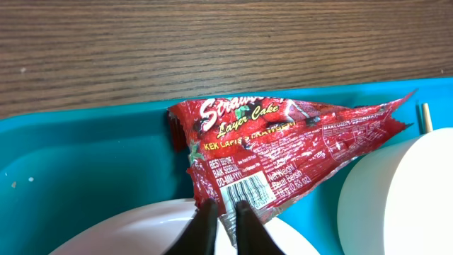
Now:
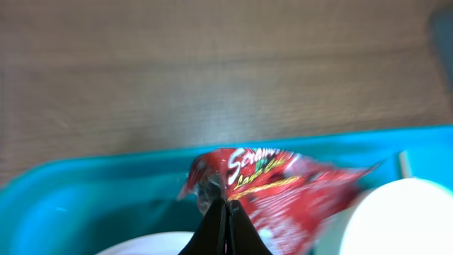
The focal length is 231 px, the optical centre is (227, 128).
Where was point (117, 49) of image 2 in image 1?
out of view
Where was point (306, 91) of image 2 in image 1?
[323, 34]
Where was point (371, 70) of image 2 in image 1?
[392, 13]
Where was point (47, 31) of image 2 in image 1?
out of view
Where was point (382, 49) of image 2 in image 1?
out of view
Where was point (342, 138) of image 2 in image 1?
[367, 86]
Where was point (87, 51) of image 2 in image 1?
out of view
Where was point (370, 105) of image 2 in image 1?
[391, 52]
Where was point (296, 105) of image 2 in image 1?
[313, 50]
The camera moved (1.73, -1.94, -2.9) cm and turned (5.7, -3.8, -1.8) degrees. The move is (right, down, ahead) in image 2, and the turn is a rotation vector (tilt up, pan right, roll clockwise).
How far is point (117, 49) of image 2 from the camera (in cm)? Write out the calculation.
Same point in image 1: out of view, so can't triangulate
Depth by eye ≈ 18.0 cm
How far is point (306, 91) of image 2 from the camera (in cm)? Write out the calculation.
Same point in image 1: (323, 34)
Lens distortion: small
With the camera's turn undone = (323, 34) rotated by (-5.7, 3.8, 1.8) degrees = (340, 61)
Shift in x = 340 − 306 = 34 px
Pixels from centre = 340 − 227 = 113 px
Depth = (focal length × move right − pixels from centre × move ahead) ÷ shift = (231 × 1.73 − 113 × (-2.9)) ÷ 34 = (399.63 − (-327.7)) ÷ 34 = 727.33 ÷ 34 = 21.4 cm
